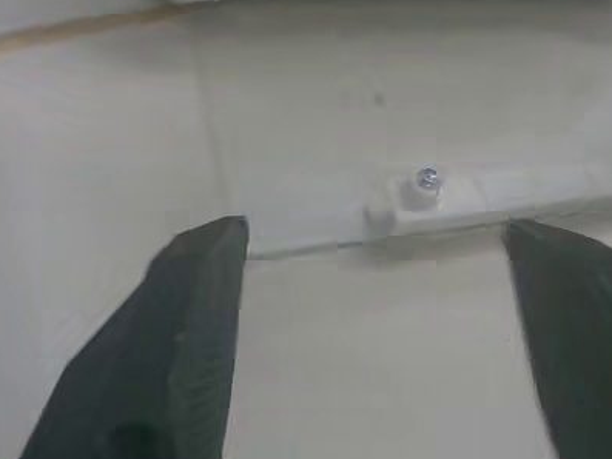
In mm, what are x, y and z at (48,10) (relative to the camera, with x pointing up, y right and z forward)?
(95, -111, 260)

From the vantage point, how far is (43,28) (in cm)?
25.5

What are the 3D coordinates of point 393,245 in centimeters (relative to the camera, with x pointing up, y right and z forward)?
(-0.6, 3.1, 21.4)

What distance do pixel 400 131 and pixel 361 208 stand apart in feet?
0.142

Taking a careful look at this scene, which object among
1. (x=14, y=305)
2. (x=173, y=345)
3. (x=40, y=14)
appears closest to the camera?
(x=173, y=345)

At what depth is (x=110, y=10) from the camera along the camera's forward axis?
0.860ft

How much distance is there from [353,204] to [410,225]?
0.022 metres

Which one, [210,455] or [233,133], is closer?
[210,455]

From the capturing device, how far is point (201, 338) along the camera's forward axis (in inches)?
2.85

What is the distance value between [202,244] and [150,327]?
0.065 feet

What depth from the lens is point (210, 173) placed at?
0.225 meters

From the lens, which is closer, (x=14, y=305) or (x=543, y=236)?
(x=543, y=236)

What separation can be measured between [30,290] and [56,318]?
13mm

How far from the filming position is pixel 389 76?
0.852ft

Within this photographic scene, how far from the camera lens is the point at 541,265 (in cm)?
8.3

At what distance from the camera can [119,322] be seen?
0.073 m

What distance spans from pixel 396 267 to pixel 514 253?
11.7 cm

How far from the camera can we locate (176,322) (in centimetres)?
7.0

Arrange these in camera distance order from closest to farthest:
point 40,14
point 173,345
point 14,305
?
point 173,345 → point 14,305 → point 40,14

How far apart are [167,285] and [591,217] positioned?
0.664 ft

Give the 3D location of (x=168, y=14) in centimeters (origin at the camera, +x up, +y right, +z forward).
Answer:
(9.4, -6.0, 26.3)

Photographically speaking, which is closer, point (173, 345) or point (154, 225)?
point (173, 345)

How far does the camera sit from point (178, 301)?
73mm
